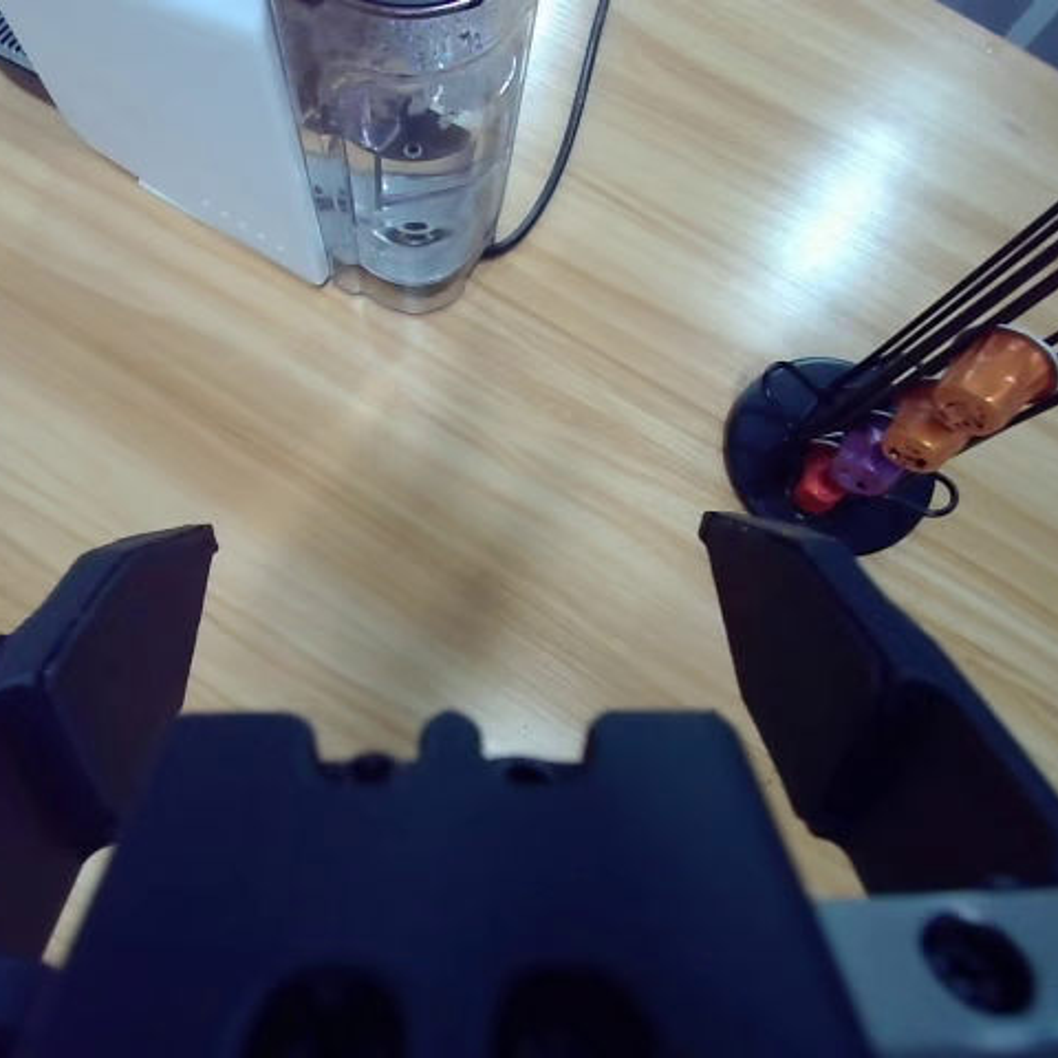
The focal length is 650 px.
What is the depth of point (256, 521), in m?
0.334
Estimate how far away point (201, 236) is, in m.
0.368
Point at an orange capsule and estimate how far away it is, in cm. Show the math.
Location: (1010, 369)
Edge pixels: (970, 348), (1017, 412)
Span in pixels = √((1017 - 970)² + (412 - 348)²) = 79 px
Physical span ≈ 2.7 cm
Distance from the camera = focal length × physical span / span in pixels = 650 × 2.7 / 79 = 22.2 cm
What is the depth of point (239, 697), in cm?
31.5
